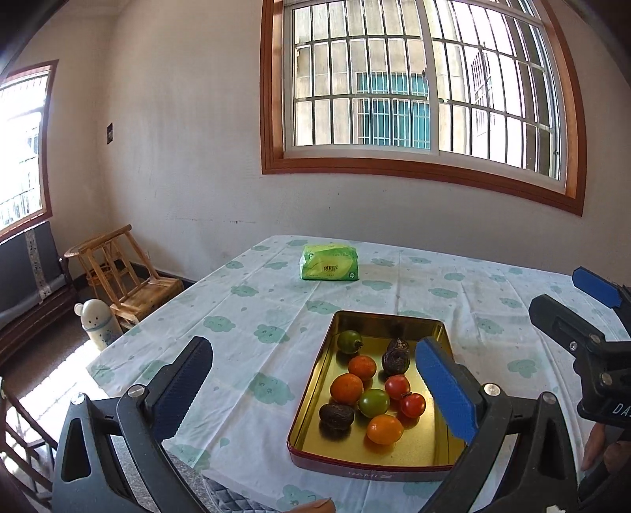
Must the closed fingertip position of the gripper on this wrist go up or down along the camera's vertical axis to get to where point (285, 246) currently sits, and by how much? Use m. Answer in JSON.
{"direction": "up", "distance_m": 0.104}

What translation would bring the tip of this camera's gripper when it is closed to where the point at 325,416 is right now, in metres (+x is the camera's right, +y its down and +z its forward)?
(0.013, 0.123, 0.095)

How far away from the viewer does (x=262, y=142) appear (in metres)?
1.001

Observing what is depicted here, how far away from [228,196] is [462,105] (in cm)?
127.7

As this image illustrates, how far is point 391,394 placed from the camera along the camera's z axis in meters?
0.260

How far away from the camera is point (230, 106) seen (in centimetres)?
98.7

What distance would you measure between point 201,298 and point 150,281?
3.431 feet

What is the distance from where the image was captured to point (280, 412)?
0.258 metres

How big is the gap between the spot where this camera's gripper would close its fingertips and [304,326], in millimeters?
294

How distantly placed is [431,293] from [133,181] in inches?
84.94

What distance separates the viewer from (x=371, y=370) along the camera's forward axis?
29.1 cm

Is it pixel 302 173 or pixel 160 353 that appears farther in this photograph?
pixel 302 173

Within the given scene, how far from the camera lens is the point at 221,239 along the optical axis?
1328 mm

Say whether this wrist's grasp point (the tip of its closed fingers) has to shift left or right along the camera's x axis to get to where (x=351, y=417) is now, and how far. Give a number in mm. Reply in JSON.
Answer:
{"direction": "right", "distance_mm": 41}

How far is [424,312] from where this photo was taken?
436mm

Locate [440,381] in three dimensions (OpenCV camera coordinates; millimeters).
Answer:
(50, 45, 80)

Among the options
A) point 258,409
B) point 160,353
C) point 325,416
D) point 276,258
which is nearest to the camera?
point 325,416

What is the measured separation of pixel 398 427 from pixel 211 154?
138.4 cm

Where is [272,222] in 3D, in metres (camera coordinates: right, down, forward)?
(-0.203, -0.222, 1.155)

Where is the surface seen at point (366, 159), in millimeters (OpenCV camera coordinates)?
(206, -432, 879)

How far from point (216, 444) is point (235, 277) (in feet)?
1.411

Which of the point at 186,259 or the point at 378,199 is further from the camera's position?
the point at 186,259

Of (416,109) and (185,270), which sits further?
(185,270)

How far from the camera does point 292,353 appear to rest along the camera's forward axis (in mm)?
356

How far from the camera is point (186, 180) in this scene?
127.0cm

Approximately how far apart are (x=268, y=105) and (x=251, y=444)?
1.183m

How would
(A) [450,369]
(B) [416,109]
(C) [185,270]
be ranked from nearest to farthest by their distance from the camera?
(A) [450,369] → (B) [416,109] → (C) [185,270]
